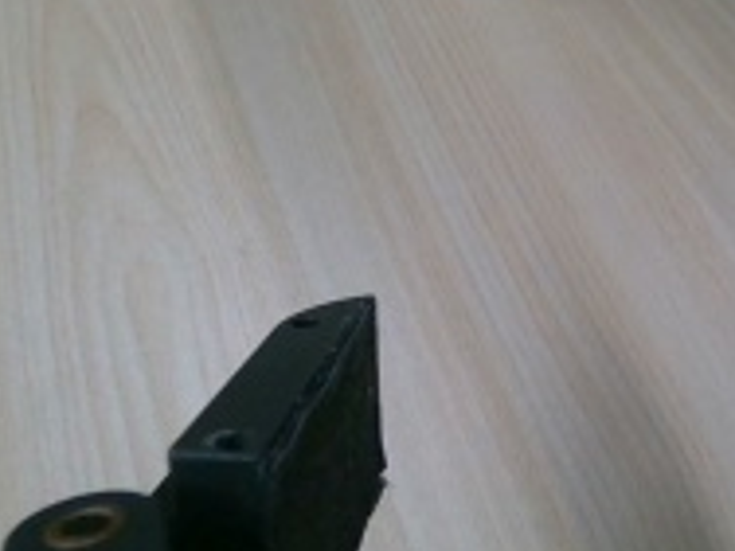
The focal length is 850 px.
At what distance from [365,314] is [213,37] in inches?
6.01

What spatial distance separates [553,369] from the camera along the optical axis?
165mm

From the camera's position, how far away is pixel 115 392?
0.643 feet

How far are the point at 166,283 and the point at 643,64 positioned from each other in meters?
0.119

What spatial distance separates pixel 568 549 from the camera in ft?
0.494

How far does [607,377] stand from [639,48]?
7.9 cm

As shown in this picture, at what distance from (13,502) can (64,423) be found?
1.8cm

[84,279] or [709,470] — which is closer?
[709,470]

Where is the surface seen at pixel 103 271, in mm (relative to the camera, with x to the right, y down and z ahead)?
(-59, -1, 211)

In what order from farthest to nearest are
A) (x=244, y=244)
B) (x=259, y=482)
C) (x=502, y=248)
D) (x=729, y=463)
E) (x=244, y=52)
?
(x=244, y=52) > (x=244, y=244) > (x=502, y=248) > (x=729, y=463) > (x=259, y=482)

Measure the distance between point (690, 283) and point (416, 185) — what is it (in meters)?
0.065

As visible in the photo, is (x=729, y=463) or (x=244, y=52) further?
(x=244, y=52)

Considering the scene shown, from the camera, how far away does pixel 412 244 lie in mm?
187

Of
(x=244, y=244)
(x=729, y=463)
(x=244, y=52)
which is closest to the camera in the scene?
(x=729, y=463)

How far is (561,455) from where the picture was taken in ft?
0.518

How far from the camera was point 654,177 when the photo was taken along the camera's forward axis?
0.174 meters

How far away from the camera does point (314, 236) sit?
0.196 metres

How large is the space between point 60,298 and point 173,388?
0.039 meters

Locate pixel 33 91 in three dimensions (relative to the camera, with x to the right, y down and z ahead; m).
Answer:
(-0.084, -0.047, 0.242)

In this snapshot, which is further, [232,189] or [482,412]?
[232,189]

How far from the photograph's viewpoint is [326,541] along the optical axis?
8.2cm

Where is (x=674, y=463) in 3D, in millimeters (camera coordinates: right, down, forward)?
(57, 35, 150)

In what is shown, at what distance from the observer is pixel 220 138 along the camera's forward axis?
21.6 cm
